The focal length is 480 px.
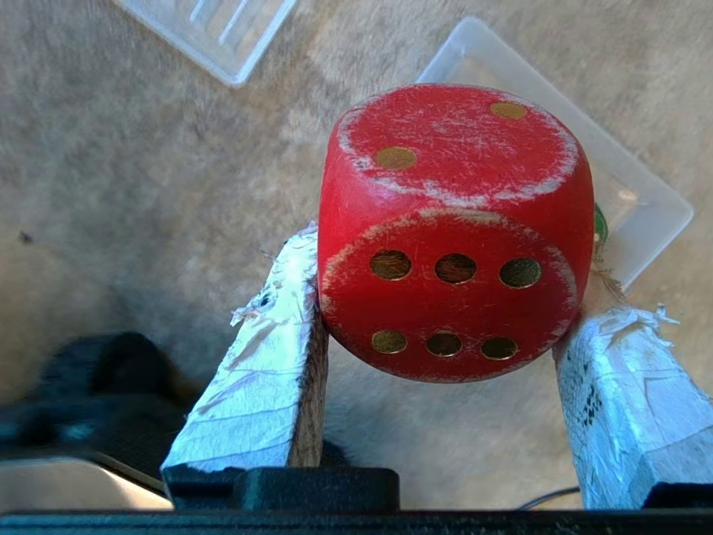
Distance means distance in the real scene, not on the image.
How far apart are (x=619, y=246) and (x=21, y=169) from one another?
2.021 feet

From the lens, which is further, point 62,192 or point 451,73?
point 62,192

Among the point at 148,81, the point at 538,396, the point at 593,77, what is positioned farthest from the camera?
the point at 538,396

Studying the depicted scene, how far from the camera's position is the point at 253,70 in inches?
18.57

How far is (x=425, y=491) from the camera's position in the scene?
0.59m

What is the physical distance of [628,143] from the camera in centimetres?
45.3

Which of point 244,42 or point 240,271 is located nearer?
point 244,42

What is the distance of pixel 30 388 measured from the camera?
60.3cm

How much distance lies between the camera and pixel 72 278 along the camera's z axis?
55.8cm

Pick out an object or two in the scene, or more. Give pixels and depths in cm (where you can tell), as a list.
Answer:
- box [644,204]: 45.9 cm
- red die [451,230]

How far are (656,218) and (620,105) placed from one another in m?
0.11

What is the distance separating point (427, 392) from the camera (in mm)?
549

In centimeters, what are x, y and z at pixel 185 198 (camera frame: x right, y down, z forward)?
(-17.6, -7.2, 51.8)

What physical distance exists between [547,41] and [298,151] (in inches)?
10.21

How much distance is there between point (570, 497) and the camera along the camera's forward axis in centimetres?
57.5

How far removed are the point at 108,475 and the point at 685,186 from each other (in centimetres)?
55.4

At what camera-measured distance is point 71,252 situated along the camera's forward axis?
0.55 m

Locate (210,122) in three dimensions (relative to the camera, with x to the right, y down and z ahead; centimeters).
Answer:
(-14.4, -14.4, 49.3)
